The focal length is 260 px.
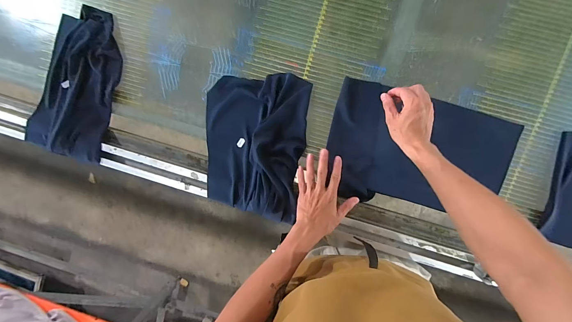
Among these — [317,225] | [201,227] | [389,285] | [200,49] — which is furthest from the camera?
[201,227]

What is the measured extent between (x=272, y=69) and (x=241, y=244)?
115.7 cm

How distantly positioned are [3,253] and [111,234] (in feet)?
2.91

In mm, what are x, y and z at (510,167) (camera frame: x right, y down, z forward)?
(489, 15, 572)

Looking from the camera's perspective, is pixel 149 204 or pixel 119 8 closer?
pixel 119 8

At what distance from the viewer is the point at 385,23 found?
1.847 ft

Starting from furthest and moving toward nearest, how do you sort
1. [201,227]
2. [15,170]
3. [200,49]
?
[15,170] > [201,227] > [200,49]

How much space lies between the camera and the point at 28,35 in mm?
659

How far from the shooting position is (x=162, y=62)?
616 mm

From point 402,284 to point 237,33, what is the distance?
598mm

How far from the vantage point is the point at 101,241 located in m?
1.66

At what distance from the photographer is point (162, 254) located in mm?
1544

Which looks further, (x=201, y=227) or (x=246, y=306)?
(x=201, y=227)

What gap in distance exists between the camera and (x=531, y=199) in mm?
569

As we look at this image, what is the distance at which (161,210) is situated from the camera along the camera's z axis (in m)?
1.51

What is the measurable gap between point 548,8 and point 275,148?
2.019 ft

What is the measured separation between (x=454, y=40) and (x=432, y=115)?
187 mm

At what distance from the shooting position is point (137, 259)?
5.261 ft

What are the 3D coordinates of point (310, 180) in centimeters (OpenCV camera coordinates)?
(5.2, 4.2, 56.8)

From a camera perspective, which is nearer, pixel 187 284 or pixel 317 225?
pixel 317 225

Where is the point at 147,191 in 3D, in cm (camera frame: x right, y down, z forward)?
(-78.3, 17.1, 149.3)

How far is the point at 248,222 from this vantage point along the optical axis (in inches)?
57.24

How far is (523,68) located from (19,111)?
1207 mm
